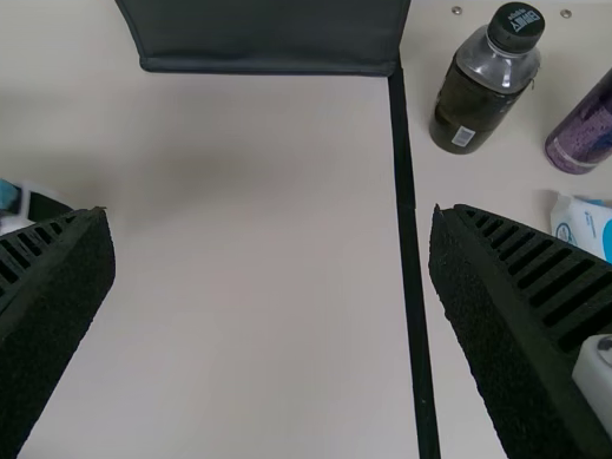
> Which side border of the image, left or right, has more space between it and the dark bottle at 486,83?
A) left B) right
A
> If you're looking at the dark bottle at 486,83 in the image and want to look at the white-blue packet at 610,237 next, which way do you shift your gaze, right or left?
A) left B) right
B
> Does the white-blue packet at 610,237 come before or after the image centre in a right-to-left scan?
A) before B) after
A
